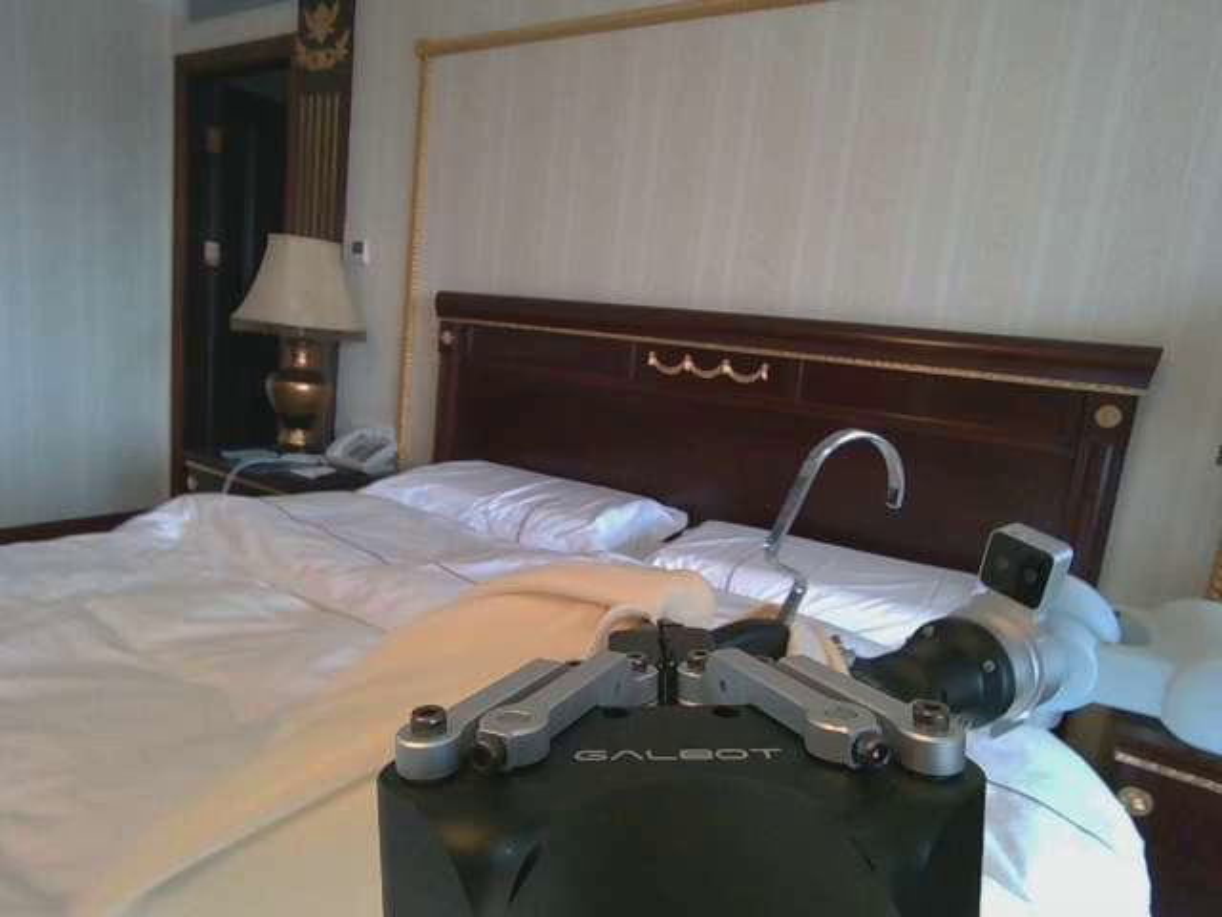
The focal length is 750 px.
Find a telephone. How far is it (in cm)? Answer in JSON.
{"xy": [367, 449], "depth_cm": 247.7}
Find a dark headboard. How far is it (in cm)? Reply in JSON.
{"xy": [1012, 428], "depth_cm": 162.2}
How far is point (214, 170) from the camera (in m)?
3.349
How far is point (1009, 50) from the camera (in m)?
1.607
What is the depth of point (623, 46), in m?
2.082
